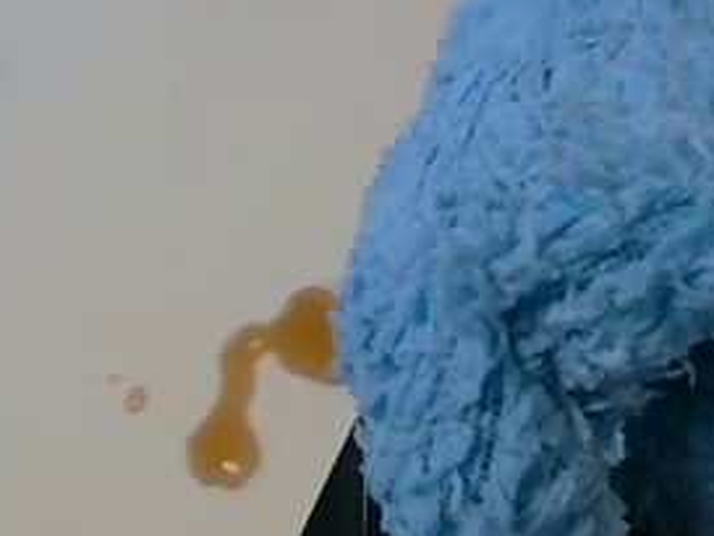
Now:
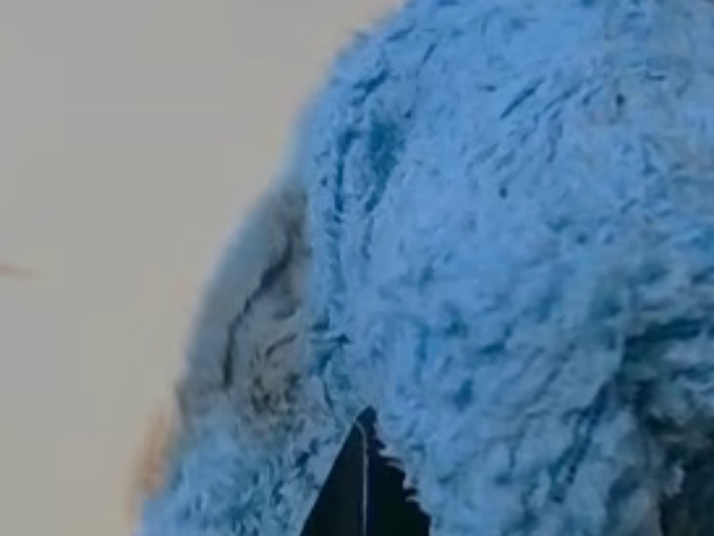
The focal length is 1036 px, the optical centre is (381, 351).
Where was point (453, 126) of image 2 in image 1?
moved
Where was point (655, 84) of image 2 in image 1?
moved
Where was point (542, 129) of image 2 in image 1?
moved
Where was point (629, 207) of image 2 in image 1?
moved
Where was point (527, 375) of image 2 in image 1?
moved
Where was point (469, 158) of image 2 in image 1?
moved
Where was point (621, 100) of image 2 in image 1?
moved
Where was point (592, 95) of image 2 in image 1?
moved
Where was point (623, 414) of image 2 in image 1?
moved
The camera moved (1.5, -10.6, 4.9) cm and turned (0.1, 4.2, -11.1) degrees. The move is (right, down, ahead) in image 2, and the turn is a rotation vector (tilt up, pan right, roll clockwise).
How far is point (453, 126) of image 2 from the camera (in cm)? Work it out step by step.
In image 1: it moved, so can't triangulate
Depth ≈ 9.6 cm
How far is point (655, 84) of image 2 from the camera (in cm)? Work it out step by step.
In image 1: it moved, so can't triangulate
Depth ≈ 8.8 cm
